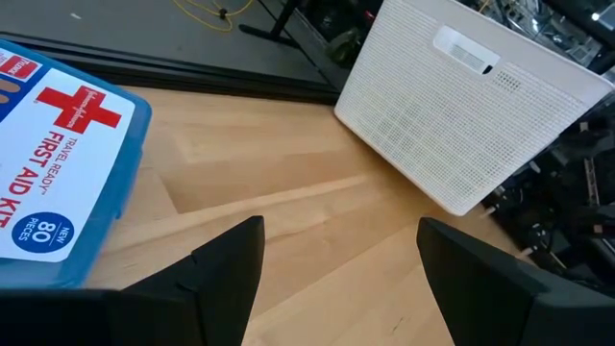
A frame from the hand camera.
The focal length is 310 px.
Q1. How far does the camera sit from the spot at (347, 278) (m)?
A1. 0.270

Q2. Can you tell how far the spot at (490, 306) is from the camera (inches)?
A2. 2.8

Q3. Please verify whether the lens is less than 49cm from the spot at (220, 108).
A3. Yes

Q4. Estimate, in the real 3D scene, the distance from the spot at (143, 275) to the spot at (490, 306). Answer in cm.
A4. 19.4

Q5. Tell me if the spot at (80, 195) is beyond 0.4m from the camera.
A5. No

